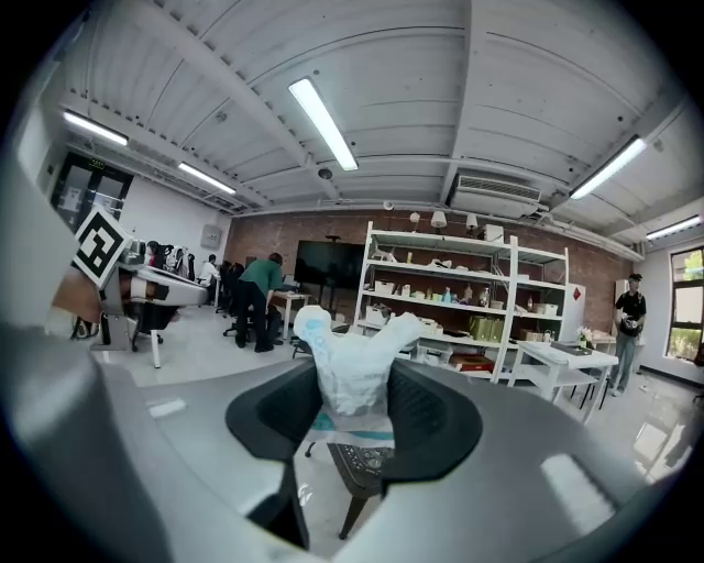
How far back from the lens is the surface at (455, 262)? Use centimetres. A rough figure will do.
About 238 centimeters
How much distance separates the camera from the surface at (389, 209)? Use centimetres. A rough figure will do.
About 221 centimeters
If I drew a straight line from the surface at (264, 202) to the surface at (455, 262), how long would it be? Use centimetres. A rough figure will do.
About 429 centimeters
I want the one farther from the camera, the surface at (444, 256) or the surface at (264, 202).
The surface at (264, 202)
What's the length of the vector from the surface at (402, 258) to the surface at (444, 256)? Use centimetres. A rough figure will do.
About 69 centimeters
